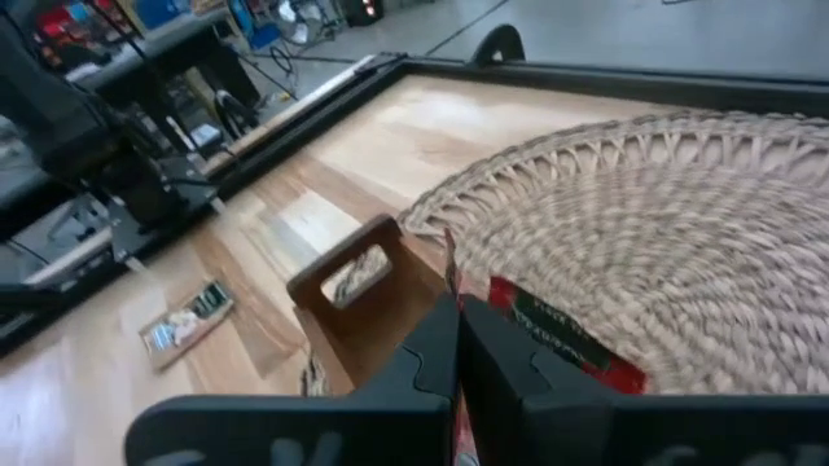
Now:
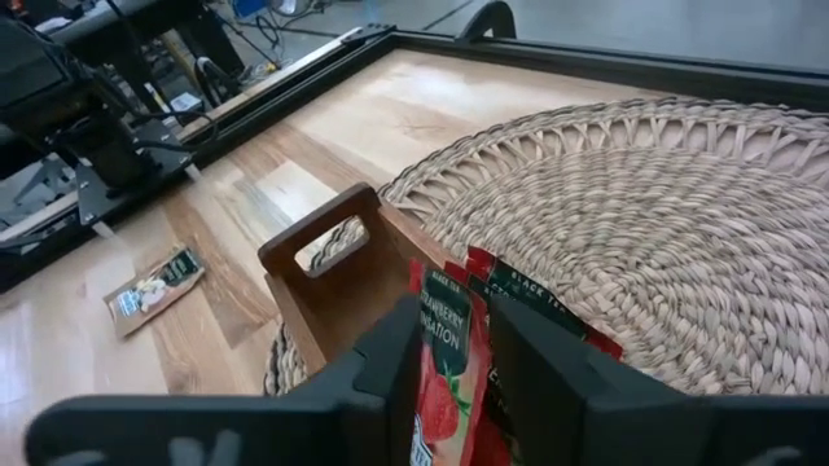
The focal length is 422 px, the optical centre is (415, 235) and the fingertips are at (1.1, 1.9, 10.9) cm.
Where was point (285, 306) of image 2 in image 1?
[313, 335]
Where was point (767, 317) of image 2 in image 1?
[797, 333]
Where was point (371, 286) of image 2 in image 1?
[393, 314]
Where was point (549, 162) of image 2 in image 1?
[565, 182]
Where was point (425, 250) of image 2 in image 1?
[446, 277]
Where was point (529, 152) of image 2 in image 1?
[544, 173]
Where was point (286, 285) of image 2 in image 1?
[314, 315]
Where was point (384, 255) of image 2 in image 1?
[406, 283]
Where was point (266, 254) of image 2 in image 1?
[294, 287]
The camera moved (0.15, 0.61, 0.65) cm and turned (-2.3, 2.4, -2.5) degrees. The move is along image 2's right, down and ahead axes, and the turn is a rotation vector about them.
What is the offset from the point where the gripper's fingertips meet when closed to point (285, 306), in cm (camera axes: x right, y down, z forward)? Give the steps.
Match in image 1: (313, 335)
Lens distortion: small
Without the rotation = (313, 335) rotated by (2.3, -2.4, 2.5) degrees = (291, 313)
Disparity in y = 313 - 306 = 7 px, too small to triangulate
Depth by eye ≈ 20.2 cm
Right of the camera = (x - centre x) × depth / focal length = (285 - 415) × 20.2 / 422 = -6.2 cm
Down from the camera = (y - centre y) × depth / focal length = (306 - 235) × 20.2 / 422 = 3.4 cm
From the fingertips = (right, down, depth) - fingertips = (-6.2, 3.4, 20.2) - (1.1, 1.9, 10.9) = (-7.3, 1.5, 9.3) cm
If I closed now, would that point be between the fingertips? no
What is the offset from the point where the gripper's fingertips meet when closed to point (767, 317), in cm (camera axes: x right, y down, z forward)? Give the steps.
Match in image 1: (797, 333)
Lens distortion: small
Without the rotation = (797, 333) rotated by (2.3, -2.4, 2.5) degrees = (759, 328)
Disparity in y = 328 - 317 = 11 px
Pixels from centre = 328 - 235 = 93 px
Depth = (focal length × move down - pixels from centre × move ahead) / disparity = (422 × 0.61 - 93 × 0.65) / 11 = (257.42 - 60.45) / 11 = 196.97 / 11 = 17.9 cm
Right of the camera ≈ 15.2 cm
Down from the camera ≈ 3.5 cm
From the fingertips = (right, down, depth) - fingertips = (15.2, 3.5, 17.9) - (1.1, 1.9, 10.9) = (14.1, 1.6, 7.0) cm
If I closed now, would that point be between the fingertips? no
